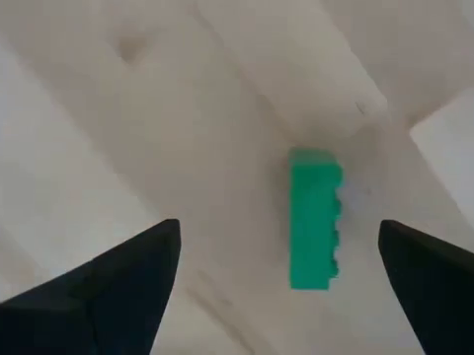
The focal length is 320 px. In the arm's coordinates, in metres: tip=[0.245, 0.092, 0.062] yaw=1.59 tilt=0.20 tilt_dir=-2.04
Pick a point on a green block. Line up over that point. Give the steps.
Green block: at (315, 219)
Where the gripper would land: (291, 196)
Gap right in the picture ≈ 0.012 m
Gap up in the picture ≈ -0.011 m
Picture right, in the arm's axes = (cos(yaw), sin(yaw)) = (cos(1.59), sin(1.59)) = (-0.019, 1.000)
Picture up, in the arm's axes = (-sin(yaw), cos(yaw)) = (-1.000, -0.019)
Move = gap right · picture right + gap up · picture up = 0.012 · (-0.019, 1.000) + (-0.011) · (-1.000, -0.019) = (0.011, 0.012) m
New position = tip + move = (0.245, 0.092) + (0.011, 0.012) = (0.256, 0.104) m
Length of the move = √(0.011² + 0.012²) = 0.016 m
Lined up already (within 0.02 m)? 0.016 < 0.02, so yes
